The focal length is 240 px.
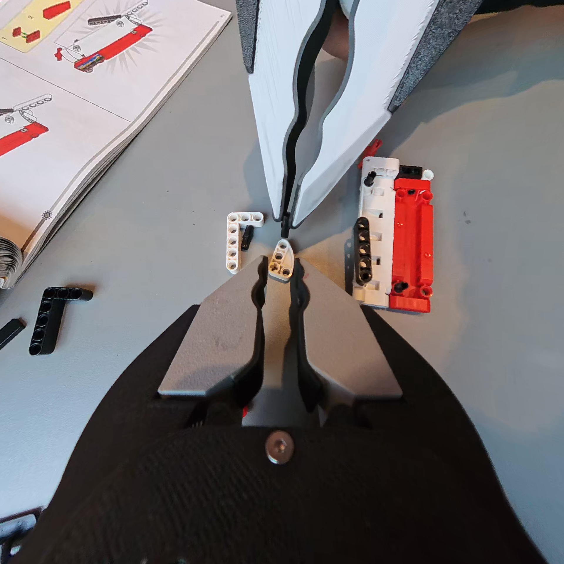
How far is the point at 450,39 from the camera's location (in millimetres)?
79

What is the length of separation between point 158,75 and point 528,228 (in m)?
0.295

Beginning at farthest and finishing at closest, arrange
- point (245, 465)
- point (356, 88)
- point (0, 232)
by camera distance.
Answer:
point (0, 232) > point (356, 88) > point (245, 465)

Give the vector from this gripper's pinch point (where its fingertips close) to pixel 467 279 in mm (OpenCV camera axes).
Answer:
(120, 13, 1)

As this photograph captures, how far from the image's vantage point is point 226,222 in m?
0.161

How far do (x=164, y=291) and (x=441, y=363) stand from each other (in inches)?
6.91

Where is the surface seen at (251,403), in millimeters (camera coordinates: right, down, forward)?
(-17, 70, 135)

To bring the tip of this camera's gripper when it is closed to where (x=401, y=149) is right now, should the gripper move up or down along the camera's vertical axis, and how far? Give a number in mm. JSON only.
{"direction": "up", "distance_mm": 83}

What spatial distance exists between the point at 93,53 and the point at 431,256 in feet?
0.985

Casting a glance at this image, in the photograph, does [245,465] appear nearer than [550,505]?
Yes

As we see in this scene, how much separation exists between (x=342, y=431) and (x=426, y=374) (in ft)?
0.111

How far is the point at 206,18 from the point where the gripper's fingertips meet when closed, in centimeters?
22.4

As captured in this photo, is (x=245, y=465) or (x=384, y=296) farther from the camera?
(x=384, y=296)

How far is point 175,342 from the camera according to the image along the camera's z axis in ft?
0.258

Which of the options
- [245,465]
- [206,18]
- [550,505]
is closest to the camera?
[245,465]

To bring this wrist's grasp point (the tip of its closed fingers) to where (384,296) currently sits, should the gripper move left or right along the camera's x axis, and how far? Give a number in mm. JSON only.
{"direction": "right", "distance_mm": 62}

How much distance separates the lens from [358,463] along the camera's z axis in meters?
0.048

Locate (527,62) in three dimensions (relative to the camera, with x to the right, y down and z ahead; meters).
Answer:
(0.202, -0.180, 0.195)

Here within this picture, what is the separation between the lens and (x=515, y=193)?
168mm

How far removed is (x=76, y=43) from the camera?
0.192 metres

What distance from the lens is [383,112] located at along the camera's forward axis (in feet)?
0.304

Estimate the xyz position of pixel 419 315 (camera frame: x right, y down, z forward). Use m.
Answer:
(0.086, 0.021, 0.148)

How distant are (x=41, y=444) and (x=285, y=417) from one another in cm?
13.4

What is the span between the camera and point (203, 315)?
0.090 meters

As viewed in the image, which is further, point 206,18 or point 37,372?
point 206,18

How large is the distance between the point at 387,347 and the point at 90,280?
6.85 inches

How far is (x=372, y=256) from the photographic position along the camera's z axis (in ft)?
0.490
